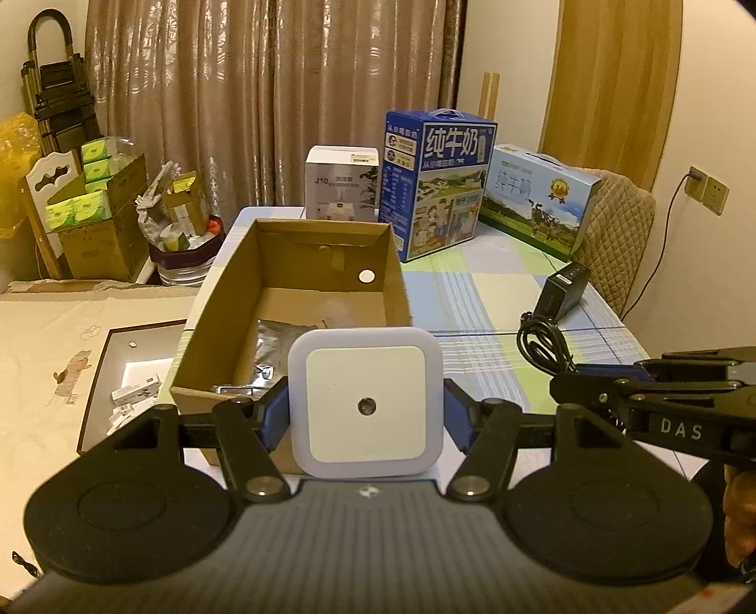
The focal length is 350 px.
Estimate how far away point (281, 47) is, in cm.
121.6
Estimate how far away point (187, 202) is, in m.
1.06
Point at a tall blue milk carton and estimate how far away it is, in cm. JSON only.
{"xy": [437, 154], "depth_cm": 57.6}
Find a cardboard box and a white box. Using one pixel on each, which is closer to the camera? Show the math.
Cardboard box: at (542, 201), depth ≈ 73.1 cm
White box: at (339, 175), depth ≈ 61.5 cm
Comparison: 61.5 < 73.1
Closer: white box
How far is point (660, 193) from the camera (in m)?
0.83
